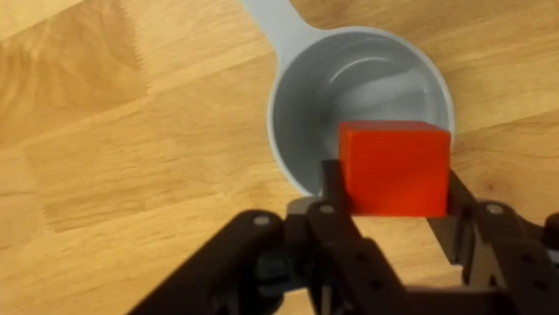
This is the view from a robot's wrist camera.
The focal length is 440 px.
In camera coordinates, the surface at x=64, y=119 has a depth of 33.8 cm.
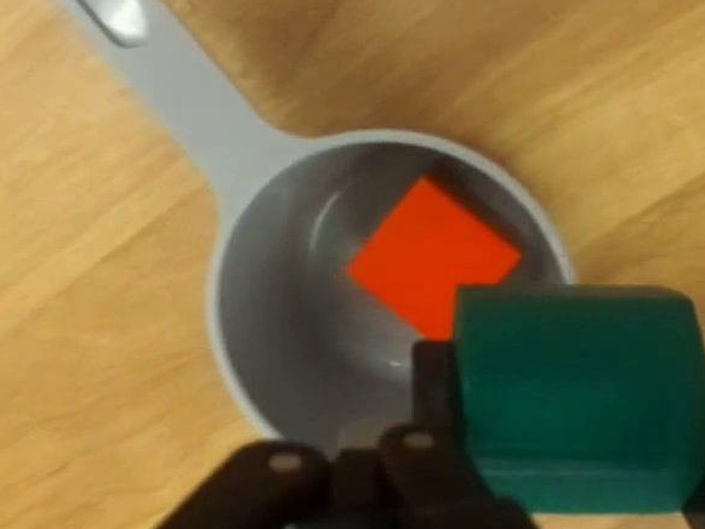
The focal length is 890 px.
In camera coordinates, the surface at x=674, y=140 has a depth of 23.6 cm.
